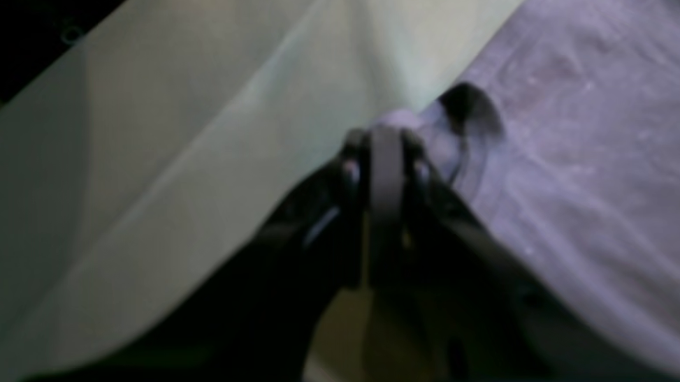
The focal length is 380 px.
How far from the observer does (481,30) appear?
0.836 feet

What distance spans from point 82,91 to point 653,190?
36.8 centimetres

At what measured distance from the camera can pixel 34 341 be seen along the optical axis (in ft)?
0.70

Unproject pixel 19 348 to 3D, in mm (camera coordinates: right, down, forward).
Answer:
(-166, 82, 213)

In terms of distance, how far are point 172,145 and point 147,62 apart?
62 mm

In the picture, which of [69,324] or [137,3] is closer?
[69,324]

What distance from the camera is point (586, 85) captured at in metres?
0.24

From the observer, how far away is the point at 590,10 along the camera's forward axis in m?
0.26

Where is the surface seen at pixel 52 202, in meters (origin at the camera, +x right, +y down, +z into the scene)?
(-0.165, 0.006, 0.233)

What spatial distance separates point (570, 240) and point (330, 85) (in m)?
0.17

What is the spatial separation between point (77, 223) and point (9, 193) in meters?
0.04

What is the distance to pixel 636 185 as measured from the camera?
225 millimetres

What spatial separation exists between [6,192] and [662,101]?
419 millimetres

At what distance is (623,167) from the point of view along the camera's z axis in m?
0.23

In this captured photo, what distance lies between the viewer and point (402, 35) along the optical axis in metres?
0.26

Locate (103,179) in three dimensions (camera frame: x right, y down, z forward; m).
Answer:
(-0.138, -0.007, 0.236)

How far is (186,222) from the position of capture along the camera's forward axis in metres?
0.23

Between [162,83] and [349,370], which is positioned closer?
[349,370]

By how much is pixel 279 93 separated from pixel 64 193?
0.451 ft

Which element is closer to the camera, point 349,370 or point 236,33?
point 349,370

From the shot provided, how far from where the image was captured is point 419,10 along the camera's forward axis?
25.9 cm
